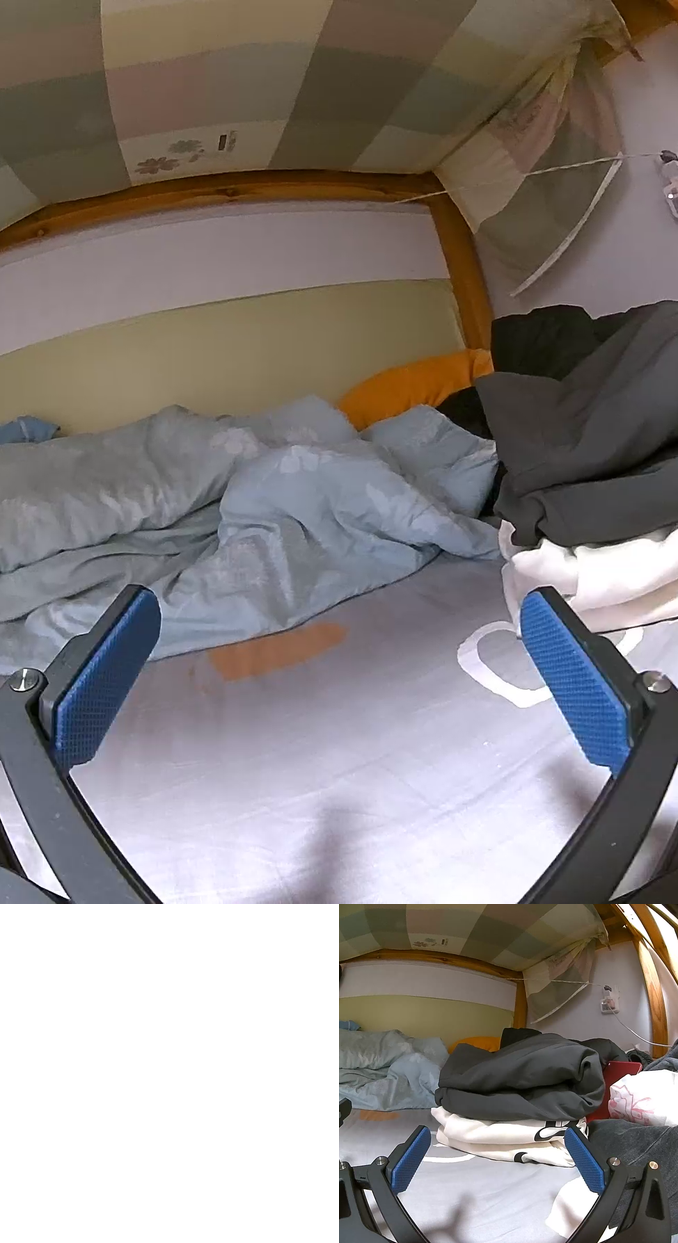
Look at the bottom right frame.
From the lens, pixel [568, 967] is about 71.3 centimetres away.
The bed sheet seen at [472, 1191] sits 16.1 centimetres from the camera.
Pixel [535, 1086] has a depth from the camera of 24.5 centimetres.
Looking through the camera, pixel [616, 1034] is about 60.1 centimetres away.
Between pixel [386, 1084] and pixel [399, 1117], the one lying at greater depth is pixel [386, 1084].
